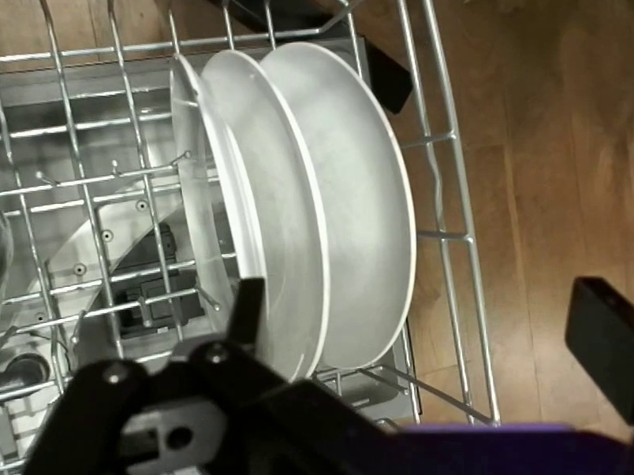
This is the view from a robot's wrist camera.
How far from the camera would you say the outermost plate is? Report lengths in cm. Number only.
31.2
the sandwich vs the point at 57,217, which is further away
Not in view.
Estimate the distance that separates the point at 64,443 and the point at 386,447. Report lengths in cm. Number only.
5.0
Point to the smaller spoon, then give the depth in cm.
Not in view.
